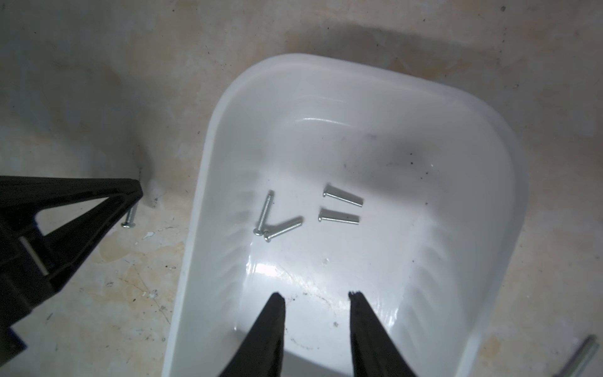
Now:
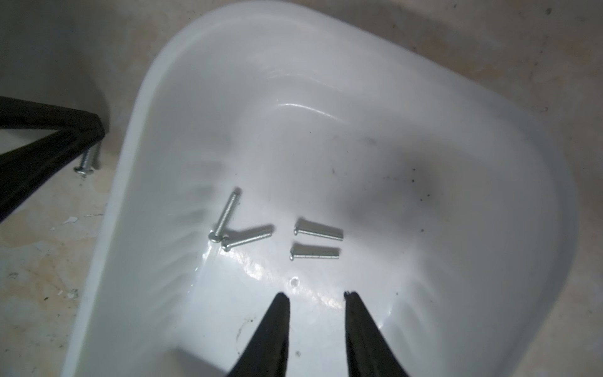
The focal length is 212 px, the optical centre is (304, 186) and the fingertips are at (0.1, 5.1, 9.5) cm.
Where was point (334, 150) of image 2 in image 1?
[344, 149]
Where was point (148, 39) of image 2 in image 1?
[194, 90]
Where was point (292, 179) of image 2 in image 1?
[313, 176]
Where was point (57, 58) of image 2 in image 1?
[132, 116]
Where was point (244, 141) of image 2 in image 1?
[272, 152]
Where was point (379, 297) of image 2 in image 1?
[398, 265]
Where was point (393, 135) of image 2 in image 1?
[389, 129]
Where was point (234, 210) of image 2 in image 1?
[270, 208]
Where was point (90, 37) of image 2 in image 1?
[154, 97]
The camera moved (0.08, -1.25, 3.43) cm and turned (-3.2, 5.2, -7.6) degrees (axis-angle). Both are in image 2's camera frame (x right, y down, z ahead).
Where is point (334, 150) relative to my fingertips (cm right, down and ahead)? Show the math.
Match in image 1: (344, 149)
Lens distortion: small
With the camera's turn undone = (344, 149) rotated by (3.2, -5.2, 7.6) degrees = (330, 142)
Disparity in y = 142 - 150 = -8 px, too small to triangulate
Depth by eye ≈ 13.4 cm
Right of the camera ≈ 1.9 cm
Down from the camera ≈ -2.1 cm
Offset = (right, down, depth) - fingertips = (1.9, -2.1, 13.4) - (0.1, 5.1, 9.5) = (1.8, -7.2, 3.9) cm
Is that point where the fingertips would close? no
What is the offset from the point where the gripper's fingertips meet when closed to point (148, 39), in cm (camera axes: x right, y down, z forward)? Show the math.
Match in image 1: (194, 90)
Lens distortion: small
With the camera's turn undone = (194, 90) rotated by (3.2, -5.2, 7.6) degrees = (180, 54)
Disparity in x = 180 - 148 = 32 px
Pixels from centre = 180 - 304 = -124 px
Depth = (focal length · move right - pixels from centre · move ahead) / disparity = (212 · 0.08 - (-124) · 3.43) / 32 = (16.96 - (-425.32)) / 32 = 442.28 / 32 = 13.8 cm
Right of the camera ≈ -10.3 cm
Down from the camera ≈ -8.9 cm
Offset = (right, down, depth) - fingertips = (-10.3, -8.9, 13.8) - (0.1, 5.1, 9.5) = (-10.4, -14.0, 4.3) cm
Is that point where the fingertips would close? no
